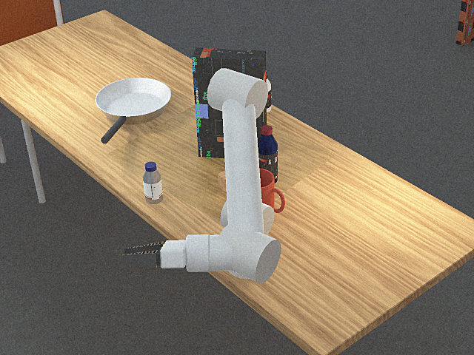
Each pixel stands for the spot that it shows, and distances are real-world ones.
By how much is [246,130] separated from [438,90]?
262.6 centimetres

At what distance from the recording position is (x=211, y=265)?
1522 millimetres

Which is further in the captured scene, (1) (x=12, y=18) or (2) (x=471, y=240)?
(1) (x=12, y=18)

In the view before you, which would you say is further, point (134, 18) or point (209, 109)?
point (134, 18)

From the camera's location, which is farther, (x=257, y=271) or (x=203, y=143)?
(x=203, y=143)

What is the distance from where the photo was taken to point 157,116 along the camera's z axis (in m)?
2.57

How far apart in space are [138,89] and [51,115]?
0.962 feet

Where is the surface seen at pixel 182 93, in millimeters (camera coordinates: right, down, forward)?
(-178, -275, 2695)

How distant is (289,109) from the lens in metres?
3.95

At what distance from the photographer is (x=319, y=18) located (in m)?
4.75

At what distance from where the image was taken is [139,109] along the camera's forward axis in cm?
261.6

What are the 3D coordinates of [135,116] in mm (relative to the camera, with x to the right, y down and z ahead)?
(-310, -186, 2508)

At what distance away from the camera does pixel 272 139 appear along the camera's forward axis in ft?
7.24

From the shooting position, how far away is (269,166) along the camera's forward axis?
2238 millimetres

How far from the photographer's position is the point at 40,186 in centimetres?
336.4

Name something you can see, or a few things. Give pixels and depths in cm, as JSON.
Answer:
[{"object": "bottle", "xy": [268, 151], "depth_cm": 220.7}]

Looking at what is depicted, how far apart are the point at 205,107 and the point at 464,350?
1.20 meters

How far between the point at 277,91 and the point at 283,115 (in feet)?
5.08
